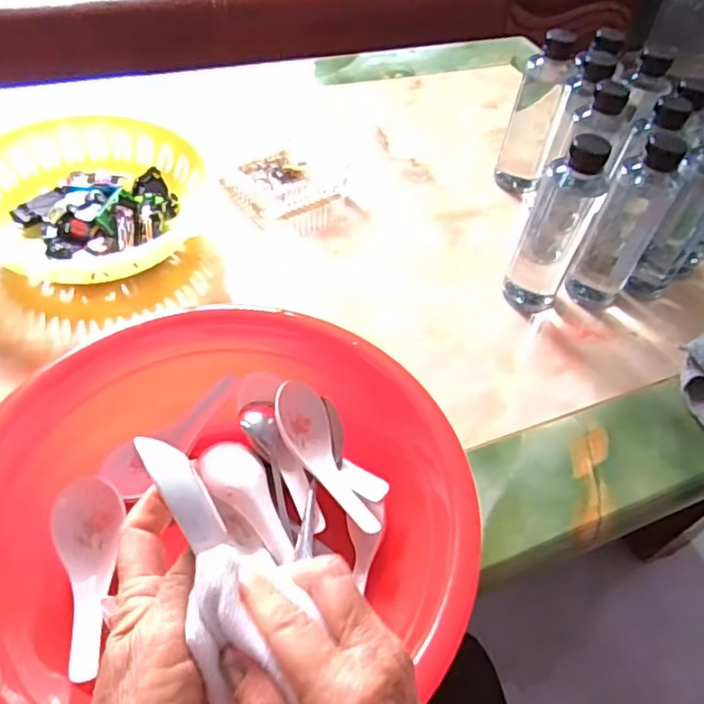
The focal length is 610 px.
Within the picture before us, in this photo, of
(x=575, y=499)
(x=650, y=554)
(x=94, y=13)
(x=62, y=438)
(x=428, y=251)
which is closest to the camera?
(x=62, y=438)

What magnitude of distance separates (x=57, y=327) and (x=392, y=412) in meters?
0.32

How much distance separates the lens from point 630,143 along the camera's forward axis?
585mm

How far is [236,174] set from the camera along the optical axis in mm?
707

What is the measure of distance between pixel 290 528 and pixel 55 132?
0.50 meters

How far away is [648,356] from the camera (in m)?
0.58

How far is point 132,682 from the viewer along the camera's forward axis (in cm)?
23.6

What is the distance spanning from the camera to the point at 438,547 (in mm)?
369

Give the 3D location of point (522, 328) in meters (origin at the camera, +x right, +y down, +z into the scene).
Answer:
(0.166, -0.022, 0.592)

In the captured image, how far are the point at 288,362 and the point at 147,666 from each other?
25.5 centimetres

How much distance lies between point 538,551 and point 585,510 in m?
0.06

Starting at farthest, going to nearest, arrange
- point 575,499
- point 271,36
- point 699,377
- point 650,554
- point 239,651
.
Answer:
point 271,36 > point 650,554 > point 699,377 > point 575,499 > point 239,651

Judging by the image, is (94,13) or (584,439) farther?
(94,13)

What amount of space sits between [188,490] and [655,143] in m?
0.47

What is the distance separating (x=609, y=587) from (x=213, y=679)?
0.88 m

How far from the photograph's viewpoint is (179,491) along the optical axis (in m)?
0.27

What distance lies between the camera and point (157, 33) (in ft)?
4.01

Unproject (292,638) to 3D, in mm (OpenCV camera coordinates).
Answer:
(-24, 115, 243)

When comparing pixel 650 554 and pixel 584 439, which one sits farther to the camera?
pixel 650 554

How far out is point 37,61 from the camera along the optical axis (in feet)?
3.90

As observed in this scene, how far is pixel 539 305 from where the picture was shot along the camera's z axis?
24.10 inches

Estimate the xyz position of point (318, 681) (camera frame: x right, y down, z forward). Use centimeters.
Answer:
(-1.3, 12.6, 23.1)

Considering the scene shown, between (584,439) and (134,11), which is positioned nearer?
(584,439)
